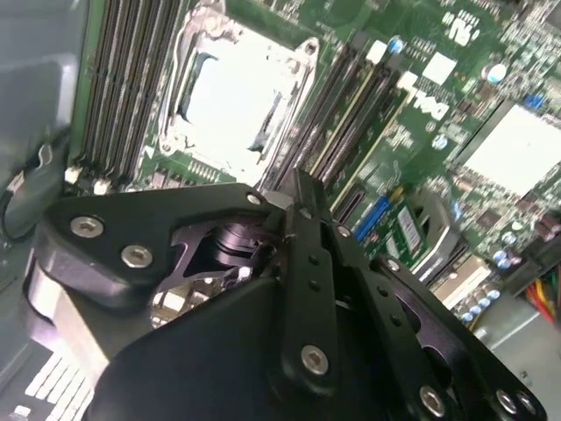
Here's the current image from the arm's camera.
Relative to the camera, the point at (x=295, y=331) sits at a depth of 70 mm.
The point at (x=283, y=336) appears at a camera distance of 67 mm.
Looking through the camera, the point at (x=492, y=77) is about 177 mm away.
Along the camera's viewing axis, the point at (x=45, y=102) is 199 mm out.
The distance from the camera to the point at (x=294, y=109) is 202 mm.
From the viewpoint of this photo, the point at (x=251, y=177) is 229 mm away.
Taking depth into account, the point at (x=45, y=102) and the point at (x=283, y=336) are 208 mm apart.
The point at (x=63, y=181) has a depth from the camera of 250 mm.
